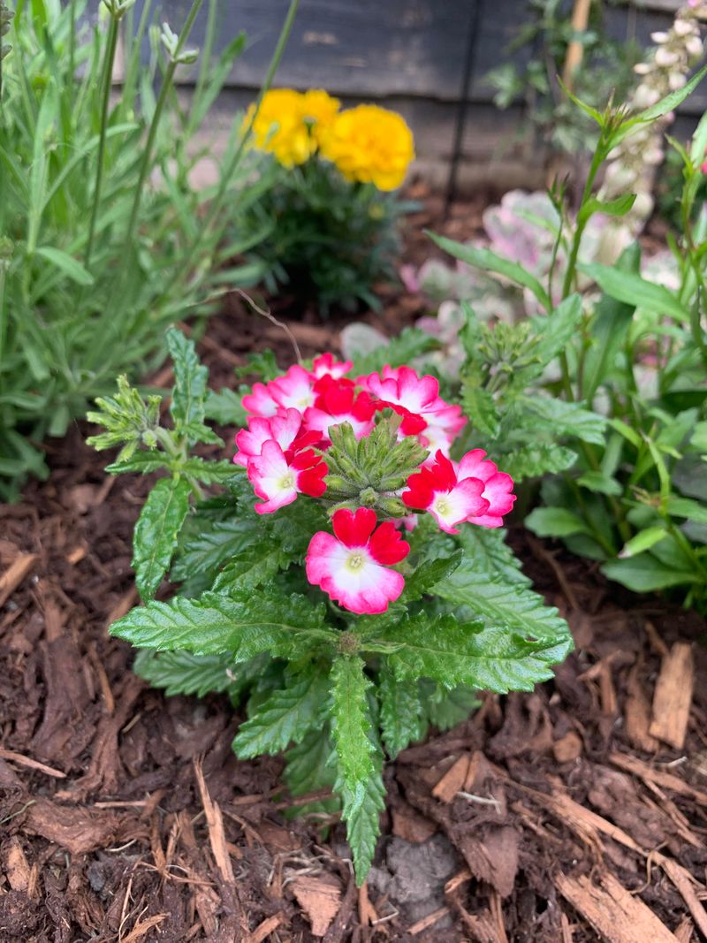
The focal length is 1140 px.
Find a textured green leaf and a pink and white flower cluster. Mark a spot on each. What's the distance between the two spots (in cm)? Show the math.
Textured green leaf: pixel (229, 625), depth ≈ 26.6 cm
Pink and white flower cluster: pixel (306, 470), depth ≈ 26.1 cm
Difference in the image plane ≈ 4.0 cm
Depth difference = 26.6 - 26.1 = 0.5 cm
Total distance = √(difference in the image plane² + depth difference²) = √(4.0² + 0.5²) = 4.0 cm
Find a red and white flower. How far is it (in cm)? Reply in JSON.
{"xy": [357, 561], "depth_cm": 25.8}
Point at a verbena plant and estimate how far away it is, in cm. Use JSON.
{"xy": [327, 567], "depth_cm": 25.7}
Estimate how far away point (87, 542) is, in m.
0.361
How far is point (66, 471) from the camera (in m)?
0.381
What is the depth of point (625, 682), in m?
0.357
